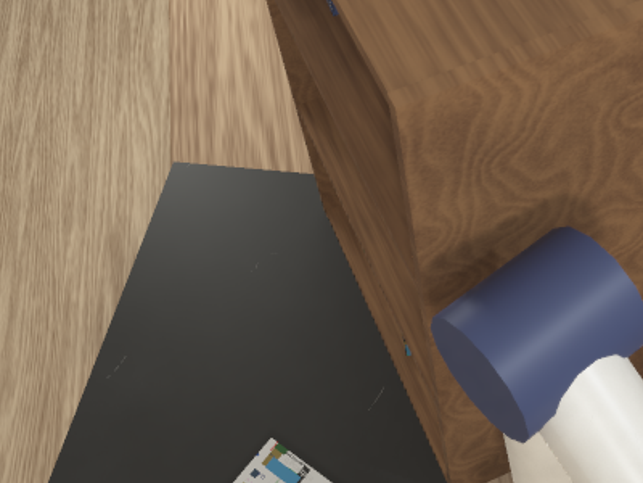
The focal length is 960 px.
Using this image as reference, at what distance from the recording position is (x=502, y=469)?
3.066 ft

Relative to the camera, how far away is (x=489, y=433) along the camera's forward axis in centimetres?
85.0

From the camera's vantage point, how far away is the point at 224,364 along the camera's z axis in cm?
106.8

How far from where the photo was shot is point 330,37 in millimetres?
768

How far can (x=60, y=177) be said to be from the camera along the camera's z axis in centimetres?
205.7

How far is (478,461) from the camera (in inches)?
35.15

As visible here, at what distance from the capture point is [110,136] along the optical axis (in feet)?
6.892

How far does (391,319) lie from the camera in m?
1.051

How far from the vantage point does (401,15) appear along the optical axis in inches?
19.83
